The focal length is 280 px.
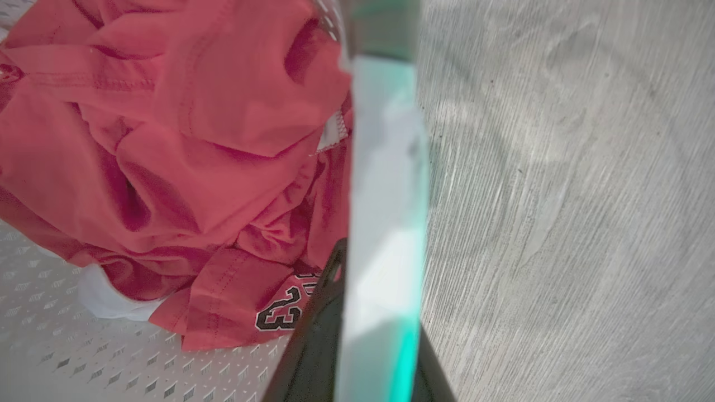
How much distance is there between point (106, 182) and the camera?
0.551ft

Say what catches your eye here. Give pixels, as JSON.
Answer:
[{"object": "wall", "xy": [383, 223]}]

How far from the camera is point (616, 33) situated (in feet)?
0.520

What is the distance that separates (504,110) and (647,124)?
3.66 inches

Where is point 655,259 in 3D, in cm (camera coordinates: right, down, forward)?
(22.6, 4.6, 19.4)

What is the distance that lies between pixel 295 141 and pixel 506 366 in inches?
10.28

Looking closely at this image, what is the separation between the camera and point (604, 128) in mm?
177

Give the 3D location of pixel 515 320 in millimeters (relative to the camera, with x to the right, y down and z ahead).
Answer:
(134, 102, 225)

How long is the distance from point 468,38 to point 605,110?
0.102m

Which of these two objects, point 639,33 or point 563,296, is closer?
point 639,33

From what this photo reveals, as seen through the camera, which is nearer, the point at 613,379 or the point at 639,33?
the point at 639,33

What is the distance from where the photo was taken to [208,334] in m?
0.198

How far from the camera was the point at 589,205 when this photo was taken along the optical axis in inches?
7.57

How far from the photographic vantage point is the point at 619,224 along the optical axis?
0.630ft

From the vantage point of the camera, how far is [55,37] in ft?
0.506

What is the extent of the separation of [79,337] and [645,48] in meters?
0.426

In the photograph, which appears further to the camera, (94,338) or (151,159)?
(94,338)

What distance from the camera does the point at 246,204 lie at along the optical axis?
0.174m
